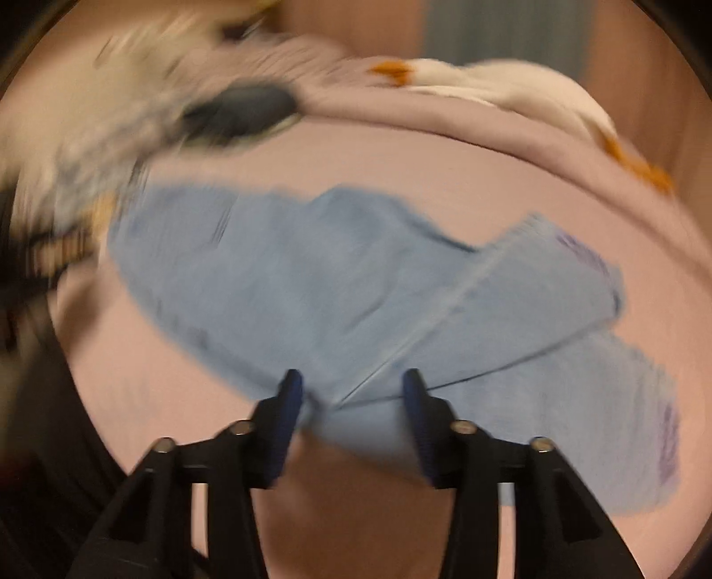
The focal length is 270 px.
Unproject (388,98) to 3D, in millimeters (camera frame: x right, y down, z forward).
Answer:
(71, -429, 456)

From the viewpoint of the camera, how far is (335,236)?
0.24 m

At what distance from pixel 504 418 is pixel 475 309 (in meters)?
0.08

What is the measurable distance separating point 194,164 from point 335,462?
0.53 m

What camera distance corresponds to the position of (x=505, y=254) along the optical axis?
22.8cm

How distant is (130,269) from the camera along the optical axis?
0.735 ft

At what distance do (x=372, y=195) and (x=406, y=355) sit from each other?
177mm

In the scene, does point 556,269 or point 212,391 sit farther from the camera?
point 556,269

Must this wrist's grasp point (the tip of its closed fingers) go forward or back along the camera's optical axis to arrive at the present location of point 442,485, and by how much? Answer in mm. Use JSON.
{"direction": "back", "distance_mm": 63}

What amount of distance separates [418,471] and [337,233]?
19.8 centimetres

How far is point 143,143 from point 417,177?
58.5 centimetres

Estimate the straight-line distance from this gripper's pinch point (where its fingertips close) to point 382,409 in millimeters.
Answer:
31

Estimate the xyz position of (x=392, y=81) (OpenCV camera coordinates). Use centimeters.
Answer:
(10.2, -60.0, 55.8)

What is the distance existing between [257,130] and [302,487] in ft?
1.75

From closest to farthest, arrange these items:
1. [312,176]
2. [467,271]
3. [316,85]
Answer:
[467,271] < [312,176] < [316,85]

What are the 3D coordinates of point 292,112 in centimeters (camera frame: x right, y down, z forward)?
(-13.3, -41.1, 47.5)

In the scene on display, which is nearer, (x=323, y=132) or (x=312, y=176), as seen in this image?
(x=312, y=176)

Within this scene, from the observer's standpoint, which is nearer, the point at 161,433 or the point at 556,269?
the point at 161,433

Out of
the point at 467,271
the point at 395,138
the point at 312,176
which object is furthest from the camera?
the point at 395,138

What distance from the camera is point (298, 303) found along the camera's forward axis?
19.3cm

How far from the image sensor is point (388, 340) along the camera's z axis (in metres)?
0.17

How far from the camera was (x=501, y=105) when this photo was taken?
43.7 cm

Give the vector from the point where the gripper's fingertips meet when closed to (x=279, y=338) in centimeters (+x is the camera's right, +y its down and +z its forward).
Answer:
(-5.0, -1.5, 4.6)

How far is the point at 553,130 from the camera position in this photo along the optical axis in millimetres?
384

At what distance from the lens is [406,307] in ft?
0.62

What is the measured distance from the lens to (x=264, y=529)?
0.10m

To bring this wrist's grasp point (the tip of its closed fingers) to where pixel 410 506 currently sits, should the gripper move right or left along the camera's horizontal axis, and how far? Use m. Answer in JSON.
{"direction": "right", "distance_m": 0.028}
